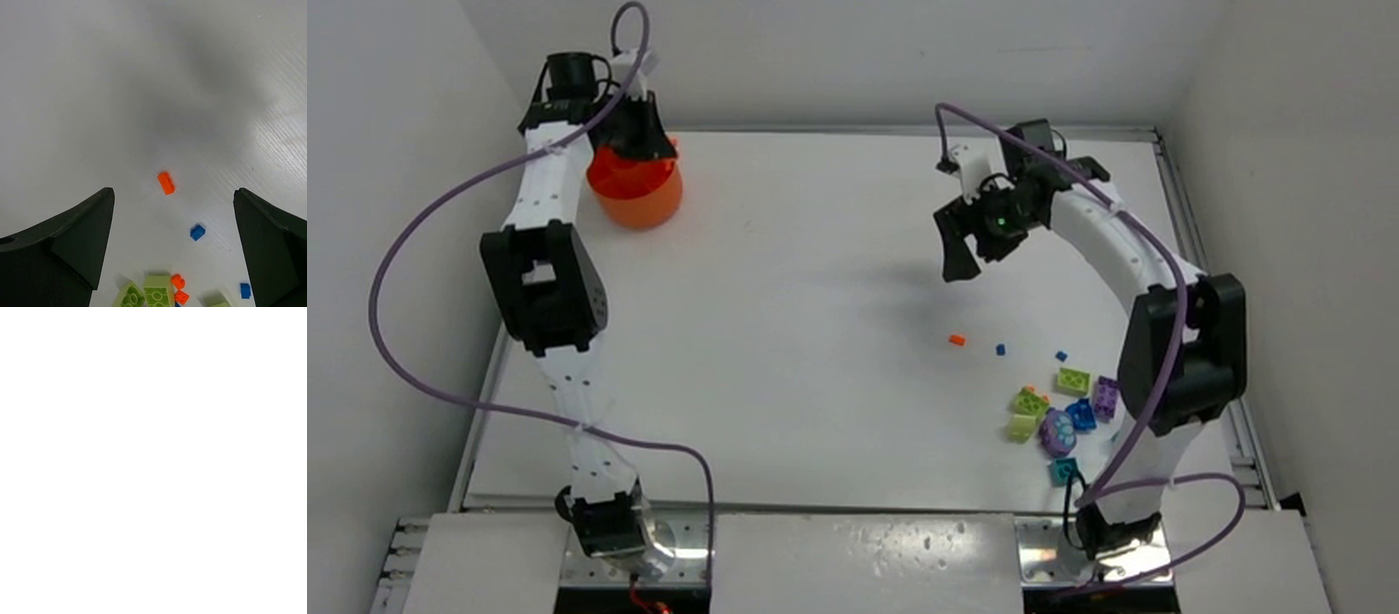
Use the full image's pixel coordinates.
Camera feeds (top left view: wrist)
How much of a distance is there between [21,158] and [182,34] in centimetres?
24.8

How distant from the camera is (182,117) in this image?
0.263m

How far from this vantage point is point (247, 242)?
0.394ft

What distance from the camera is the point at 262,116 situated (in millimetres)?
240

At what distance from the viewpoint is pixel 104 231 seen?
13.2cm

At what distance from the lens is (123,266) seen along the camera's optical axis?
335 millimetres

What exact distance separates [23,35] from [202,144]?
22.9 centimetres

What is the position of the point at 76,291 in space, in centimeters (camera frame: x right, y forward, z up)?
(-2.9, 9.6, -5.2)

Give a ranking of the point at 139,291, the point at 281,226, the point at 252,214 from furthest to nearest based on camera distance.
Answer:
the point at 139,291 → the point at 252,214 → the point at 281,226

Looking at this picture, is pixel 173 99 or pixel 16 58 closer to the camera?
pixel 173 99

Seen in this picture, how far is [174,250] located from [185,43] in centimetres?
23.6

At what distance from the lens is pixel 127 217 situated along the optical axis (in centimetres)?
31.3

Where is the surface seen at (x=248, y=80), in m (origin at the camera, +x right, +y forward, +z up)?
(0.091, 0.235, 0.071)

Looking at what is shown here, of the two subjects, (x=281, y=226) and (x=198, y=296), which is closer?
(x=281, y=226)

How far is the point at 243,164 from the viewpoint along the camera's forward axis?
25.7cm

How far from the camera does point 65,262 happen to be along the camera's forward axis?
8.7cm

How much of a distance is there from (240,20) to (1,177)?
34.6 centimetres
